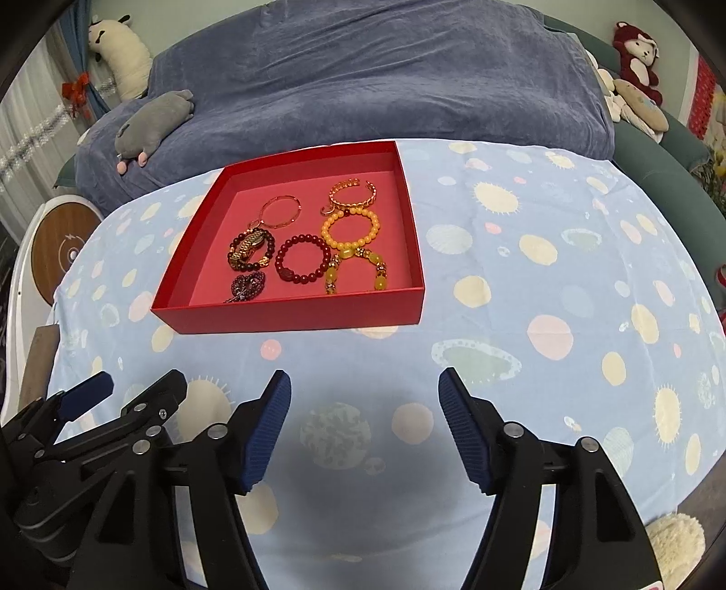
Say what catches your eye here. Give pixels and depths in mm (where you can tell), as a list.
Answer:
- amber bracelet (356, 270)
- orange bead bracelet (350, 229)
- blue blanket (363, 82): 766 mm
- thin gold bangle (282, 211)
- red tray (291, 318): 213 mm
- red bead bracelet (303, 263)

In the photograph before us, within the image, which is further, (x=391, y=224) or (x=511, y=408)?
(x=391, y=224)

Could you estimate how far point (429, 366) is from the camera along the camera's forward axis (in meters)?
0.205

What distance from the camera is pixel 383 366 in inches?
8.23

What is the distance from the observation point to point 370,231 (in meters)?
0.288

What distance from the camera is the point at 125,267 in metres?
0.319

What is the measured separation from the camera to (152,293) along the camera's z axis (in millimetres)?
278

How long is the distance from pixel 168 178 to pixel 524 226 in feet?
3.534

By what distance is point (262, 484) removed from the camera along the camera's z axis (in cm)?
16.5

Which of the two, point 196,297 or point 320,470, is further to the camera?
point 196,297

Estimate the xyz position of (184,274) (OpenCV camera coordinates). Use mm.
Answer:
(-191, -33, 253)

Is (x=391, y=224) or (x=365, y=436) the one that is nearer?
(x=365, y=436)

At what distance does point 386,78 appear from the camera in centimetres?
77.7

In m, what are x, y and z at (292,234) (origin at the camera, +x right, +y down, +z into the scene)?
(-0.080, -0.078, 0.298)

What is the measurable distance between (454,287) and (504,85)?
40.80 inches

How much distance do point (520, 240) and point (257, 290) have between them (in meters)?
0.277

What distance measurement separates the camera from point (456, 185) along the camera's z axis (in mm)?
326

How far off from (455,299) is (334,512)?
19.4 centimetres
